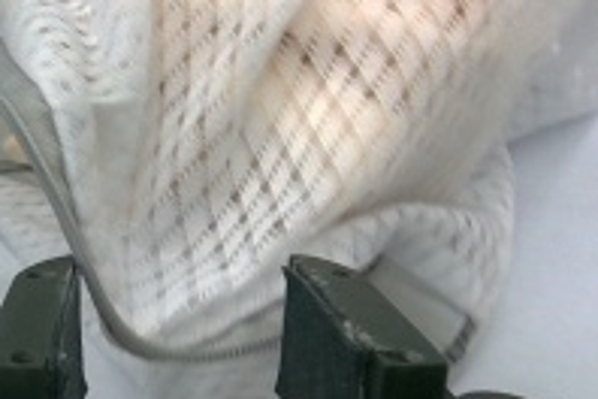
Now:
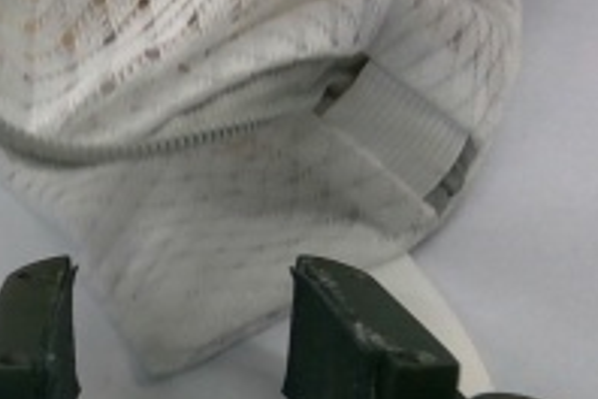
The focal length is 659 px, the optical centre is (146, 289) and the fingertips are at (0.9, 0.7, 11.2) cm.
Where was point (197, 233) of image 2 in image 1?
[242, 382]
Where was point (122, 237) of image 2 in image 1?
[179, 382]
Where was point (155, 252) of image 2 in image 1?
[206, 397]
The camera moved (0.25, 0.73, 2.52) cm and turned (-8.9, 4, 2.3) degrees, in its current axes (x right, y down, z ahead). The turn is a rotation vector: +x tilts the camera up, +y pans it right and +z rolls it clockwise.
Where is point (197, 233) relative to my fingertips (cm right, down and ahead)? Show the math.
Same point in image 1: (242, 382)
Lens distortion: small
Without the rotation = (242, 382) rotated by (8.9, -4, -2.3) degrees = (196, 276)
Shift in y = 276 - 233 = 43 px
Pixels from centre = 276 - 289 = -13 px
Depth = (focal length × move down - pixels from centre × move ahead) / shift = (659 × 0.73 - (-13) × 2.52) / 43 = (481.07 - (-32.76)) / 43 = 513.83 / 43 = 11.9 cm
Right of the camera = (x - centre x) × depth / focal length = (197 - 146) × 11.9 / 659 = 0.9 cm
Down from the camera = (y - centre y) × depth / focal length = (233 - 289) × 11.9 / 659 = -1.0 cm
Offset = (right, down, depth) - fingertips = (0.9, -1.0, 11.9) - (0.9, 0.7, 11.2) = (0.0, -1.7, 0.7) cm
Between the fingers? maybe
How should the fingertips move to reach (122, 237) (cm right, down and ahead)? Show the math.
Same point in image 1: (179, 382)
Lens distortion: small
Without the rotation = (179, 382) rotated by (8.9, -4, -2.3) degrees = (134, 279)
Shift in y = 279 - 237 = 42 px
Pixels from centre = 279 - 289 = -10 px
Depth = (focal length × move down - pixels from centre × move ahead) / shift = (659 × 0.73 - (-10) × 2.52) / 42 = (481.07 - (-25.2)) / 42 = 506.27 / 42 = 12.1 cm
Right of the camera = (x - centre x) × depth / focal length = (122 - 146) × 12.1 / 659 = -0.4 cm
Down from the camera = (y - centre y) × depth / focal length = (237 - 289) × 12.1 / 659 = -1.0 cm
Offset = (right, down, depth) - fingertips = (-0.4, -1.0, 12.1) - (0.9, 0.7, 11.2) = (-1.3, -1.7, 0.9) cm
Between the fingers? maybe
